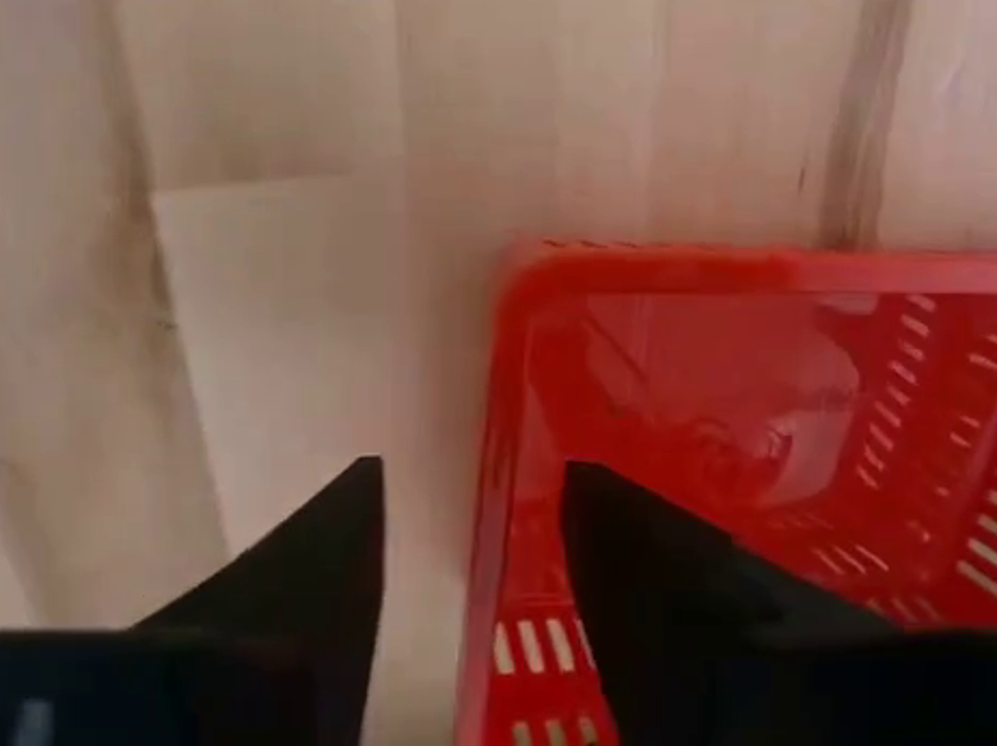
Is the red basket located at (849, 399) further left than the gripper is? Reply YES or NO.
NO

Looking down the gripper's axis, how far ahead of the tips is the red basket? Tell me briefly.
About 39 millimeters, forward only.

